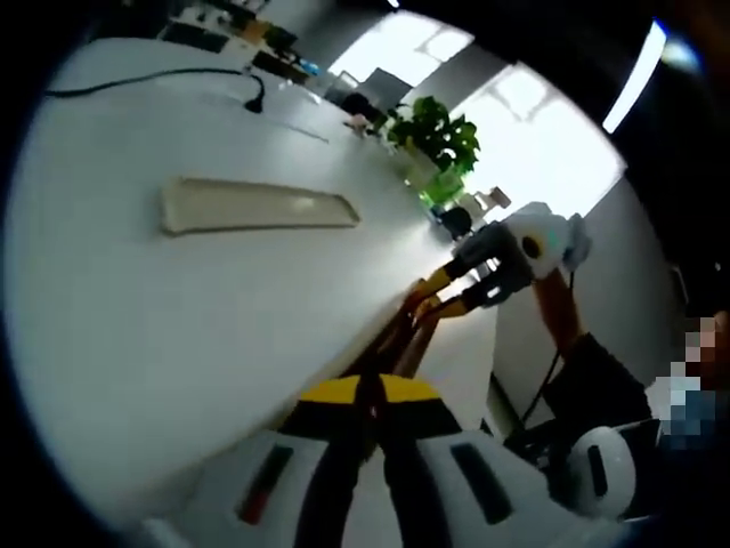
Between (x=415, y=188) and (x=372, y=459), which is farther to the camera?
(x=415, y=188)

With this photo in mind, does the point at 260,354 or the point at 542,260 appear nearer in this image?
the point at 260,354

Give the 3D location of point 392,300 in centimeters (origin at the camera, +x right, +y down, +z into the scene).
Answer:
(2.2, 3.5, 25.8)

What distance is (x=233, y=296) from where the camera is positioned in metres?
0.129

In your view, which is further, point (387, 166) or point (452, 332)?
point (387, 166)

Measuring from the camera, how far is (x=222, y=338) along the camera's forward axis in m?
0.109

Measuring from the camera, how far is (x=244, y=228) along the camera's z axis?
167 mm

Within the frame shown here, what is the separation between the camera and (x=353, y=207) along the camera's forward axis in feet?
1.053

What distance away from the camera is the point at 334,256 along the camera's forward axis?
0.766 feet

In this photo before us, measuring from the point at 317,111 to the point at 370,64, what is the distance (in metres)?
2.926

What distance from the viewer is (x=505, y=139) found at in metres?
1.858

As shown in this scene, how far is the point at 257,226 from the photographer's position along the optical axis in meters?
0.178

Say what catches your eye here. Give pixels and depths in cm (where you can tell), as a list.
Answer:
- brown utensils [402, 331]: 22.6 cm
- potted plant [439, 143]: 77.9 cm
- black cable [148, 78]

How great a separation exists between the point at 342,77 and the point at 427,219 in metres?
1.321

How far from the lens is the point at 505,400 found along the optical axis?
6.821ft

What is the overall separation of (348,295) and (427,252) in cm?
27.9

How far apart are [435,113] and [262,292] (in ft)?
2.926

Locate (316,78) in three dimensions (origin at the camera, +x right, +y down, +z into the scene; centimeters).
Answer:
(-70.0, -235.6, 219.8)
